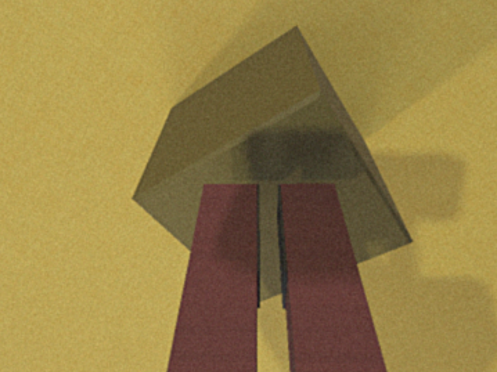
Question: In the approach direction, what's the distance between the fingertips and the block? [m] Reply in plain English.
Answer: Something like 0.008 m.

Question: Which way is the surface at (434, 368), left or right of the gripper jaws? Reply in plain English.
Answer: Right, judging by the image.

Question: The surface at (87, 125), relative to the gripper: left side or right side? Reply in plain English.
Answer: Left, as far as I can tell.

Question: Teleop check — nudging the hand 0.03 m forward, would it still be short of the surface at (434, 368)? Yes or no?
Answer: yes

